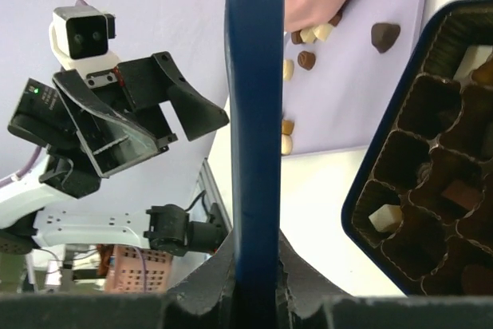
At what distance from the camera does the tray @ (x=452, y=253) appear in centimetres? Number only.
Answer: 21.5
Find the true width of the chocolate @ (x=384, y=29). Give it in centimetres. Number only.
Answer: 2.5
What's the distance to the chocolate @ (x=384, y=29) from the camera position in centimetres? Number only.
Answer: 34.8
